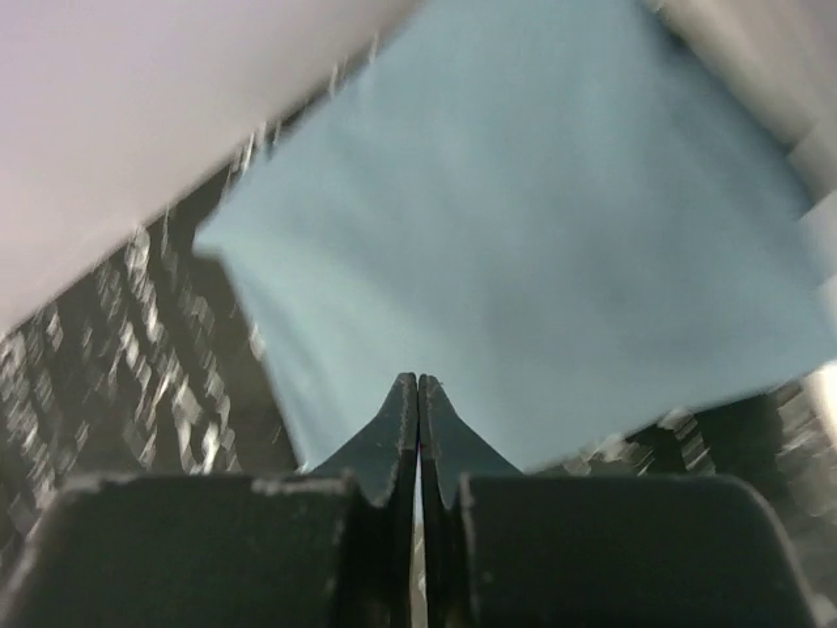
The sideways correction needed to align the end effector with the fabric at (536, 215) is 5.8 centimeters to the right.
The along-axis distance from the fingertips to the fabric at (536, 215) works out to 12.0 centimeters.
